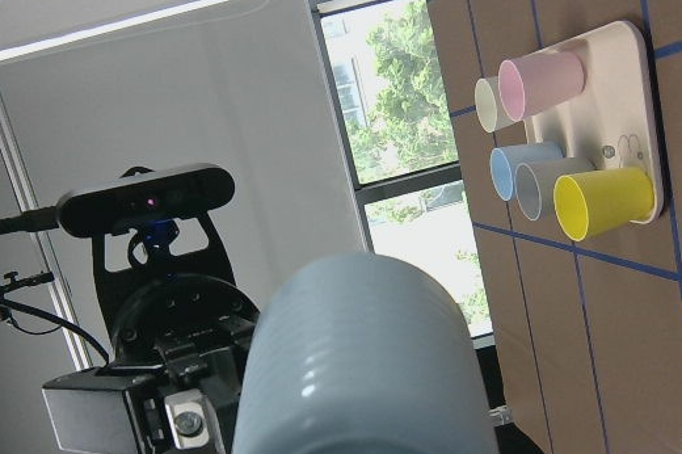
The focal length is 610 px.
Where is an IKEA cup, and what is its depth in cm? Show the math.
Pixel: (597, 201)
Edge pixels: (600, 171), (609, 229)
Apparent size = sqrt((609 - 600)**2 + (229 - 171)**2) = 59 px
True size ~ 6.5 cm
Distance from the camera = focal length * true size / apparent size = 610 * 6.5 / 59 = 67.2 cm
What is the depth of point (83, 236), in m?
0.29
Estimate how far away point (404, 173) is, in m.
2.30
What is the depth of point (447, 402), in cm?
11.9
